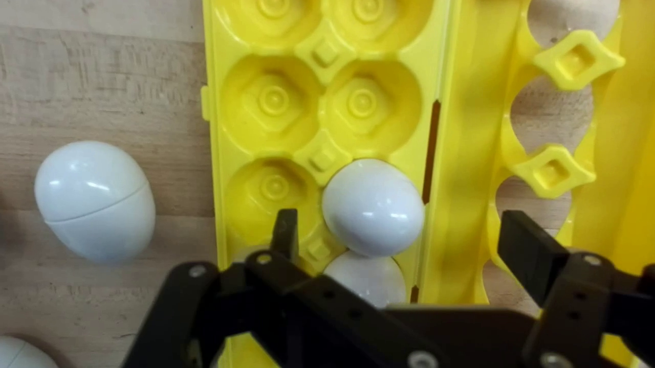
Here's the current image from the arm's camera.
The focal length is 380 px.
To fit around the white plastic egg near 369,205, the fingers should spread 47mm.
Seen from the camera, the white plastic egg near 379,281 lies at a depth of 182mm.
